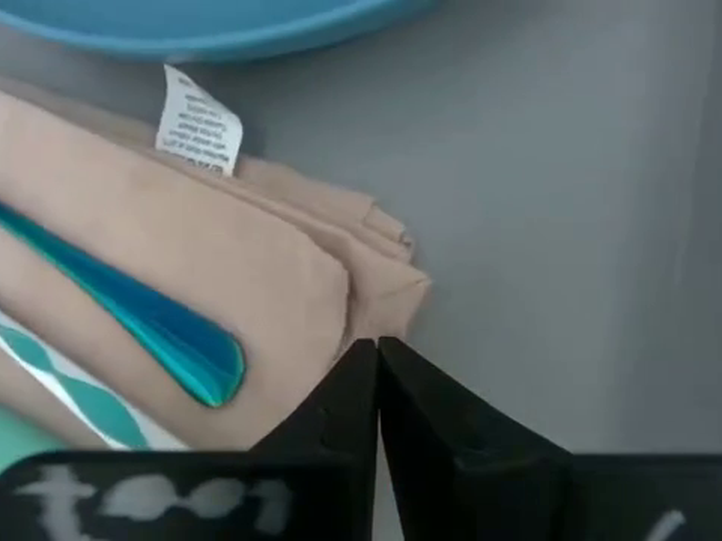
Operator: I want to know how far the spot at (x=399, y=257) is from the camera. Report lengths in millimetres.
Robot: 116
Operator: If I'm looking through this camera, how far away is the spot at (x=637, y=266), in millimetres?
Robot: 119
Operator: The spot at (x=402, y=143) — depth, in millimetres?
Robot: 130
Operator: the spot at (x=656, y=59) further than 200 mm from cam
Yes or no?
Robot: No
